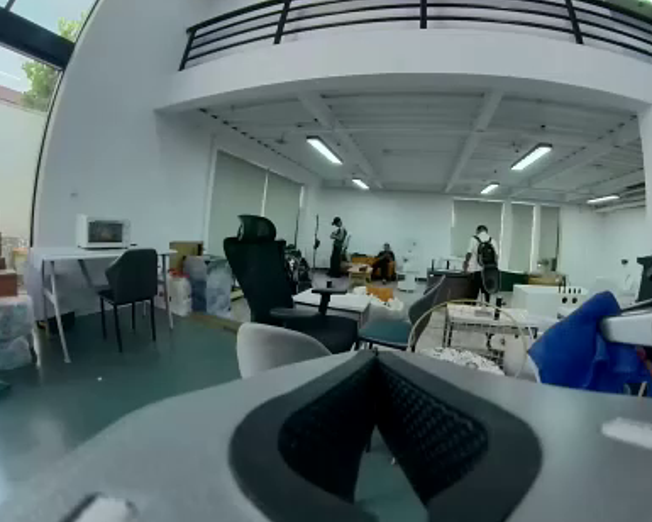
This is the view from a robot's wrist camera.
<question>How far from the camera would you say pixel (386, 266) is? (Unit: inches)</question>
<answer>around 191.6 in</answer>
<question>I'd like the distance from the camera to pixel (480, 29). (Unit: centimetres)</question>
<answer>around 143.7 cm</answer>
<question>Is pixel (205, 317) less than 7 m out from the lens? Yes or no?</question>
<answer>yes</answer>
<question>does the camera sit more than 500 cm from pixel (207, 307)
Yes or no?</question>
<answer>no</answer>
